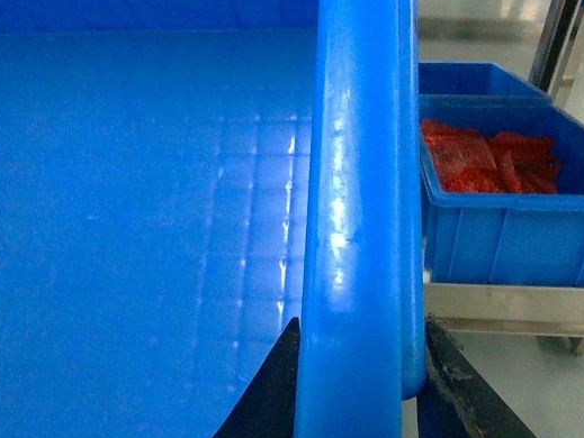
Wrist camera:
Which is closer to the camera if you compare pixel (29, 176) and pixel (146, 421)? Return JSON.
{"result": "pixel (146, 421)"}
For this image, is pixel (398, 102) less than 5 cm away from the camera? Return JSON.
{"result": false}
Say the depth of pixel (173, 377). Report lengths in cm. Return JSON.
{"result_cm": 22.0}
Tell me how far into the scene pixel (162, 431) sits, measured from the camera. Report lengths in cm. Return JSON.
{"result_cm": 21.1}
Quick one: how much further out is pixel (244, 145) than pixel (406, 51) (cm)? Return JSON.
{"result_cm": 17.4}
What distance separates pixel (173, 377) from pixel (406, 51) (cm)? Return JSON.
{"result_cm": 18.9}
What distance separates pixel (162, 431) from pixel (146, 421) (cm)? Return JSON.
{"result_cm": 1.0}
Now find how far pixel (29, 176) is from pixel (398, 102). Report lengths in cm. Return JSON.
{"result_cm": 26.0}
